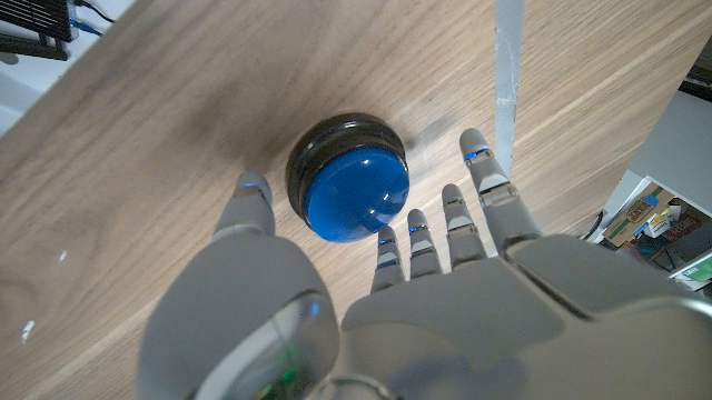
Prompt: In the actual world, the blue button located at <350, 189> is how far from the point at <292, 27> (meters)? Leave out the unit.
Response: 0.080

Prompt: What's farther from the viewpoint: the point at <107, 125> or the point at <416, 79>?
Response: point at <416, 79>

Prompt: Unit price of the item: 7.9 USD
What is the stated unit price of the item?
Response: 7.9 USD

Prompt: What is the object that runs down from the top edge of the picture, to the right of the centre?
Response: A strip of translucent tape.

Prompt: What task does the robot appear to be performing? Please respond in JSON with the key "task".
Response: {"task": "reaching towards a blue push button, apparently to press or grasp it"}

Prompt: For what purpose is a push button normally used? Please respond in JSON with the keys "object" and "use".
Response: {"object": "push button", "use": "being pressed to trigger an action, such as a signal or a sound"}

Prompt: Report the depth value at the blue button located at <350, 189>. In meters, please. Leave out the unit.
Response: 0.151

